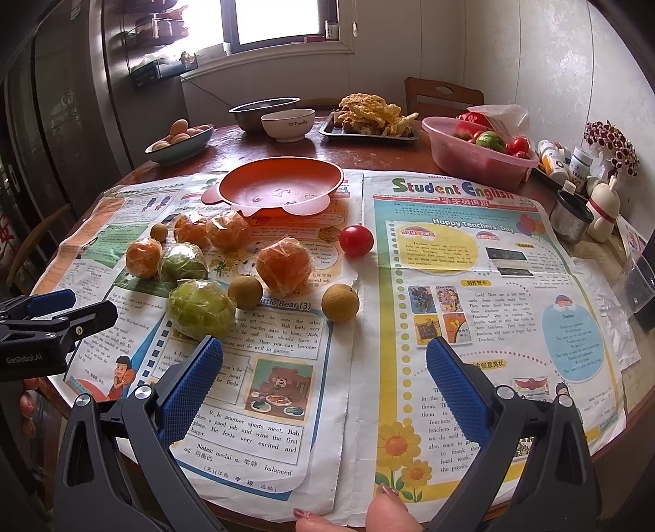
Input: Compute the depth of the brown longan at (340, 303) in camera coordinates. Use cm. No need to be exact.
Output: Close to 16 cm.
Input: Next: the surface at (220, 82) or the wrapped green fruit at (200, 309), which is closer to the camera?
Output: Going with the wrapped green fruit at (200, 309).
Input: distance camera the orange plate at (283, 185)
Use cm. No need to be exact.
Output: The orange plate at (283, 185) sits about 31 cm away.
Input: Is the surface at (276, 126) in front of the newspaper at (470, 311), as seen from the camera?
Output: No.
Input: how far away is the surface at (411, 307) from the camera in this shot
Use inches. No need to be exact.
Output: Its depth is about 7 in.
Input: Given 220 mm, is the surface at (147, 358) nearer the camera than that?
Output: Yes.
